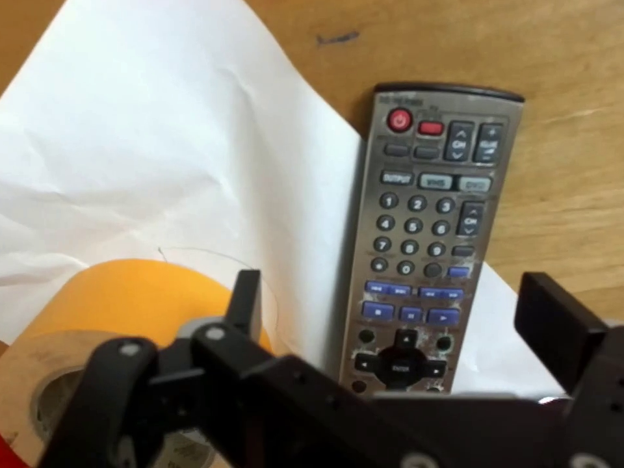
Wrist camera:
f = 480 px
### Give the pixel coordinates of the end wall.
This photo doesn't show any end wall.

